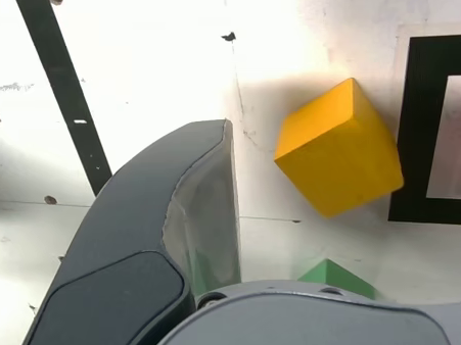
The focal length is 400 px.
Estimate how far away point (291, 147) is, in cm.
17.4
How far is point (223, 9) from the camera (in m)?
0.184
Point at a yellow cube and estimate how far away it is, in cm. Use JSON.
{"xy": [337, 154], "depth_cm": 16.7}
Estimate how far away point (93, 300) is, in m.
0.068
